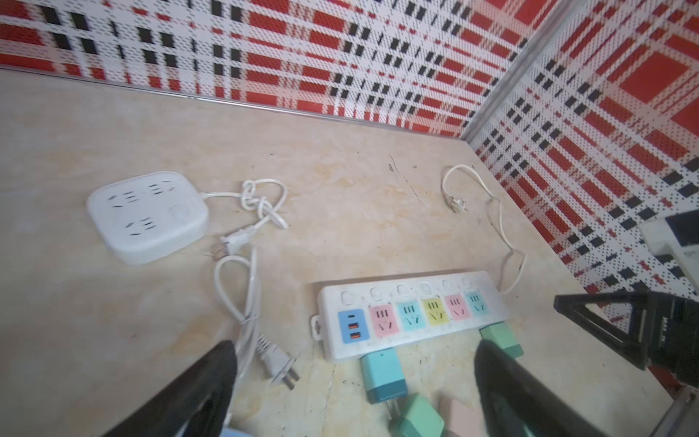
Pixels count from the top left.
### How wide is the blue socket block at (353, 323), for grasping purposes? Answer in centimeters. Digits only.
3.2

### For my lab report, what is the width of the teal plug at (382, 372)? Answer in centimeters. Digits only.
4.4

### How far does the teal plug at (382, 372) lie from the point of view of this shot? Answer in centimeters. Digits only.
27.1

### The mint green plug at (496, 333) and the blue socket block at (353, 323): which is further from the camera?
mint green plug

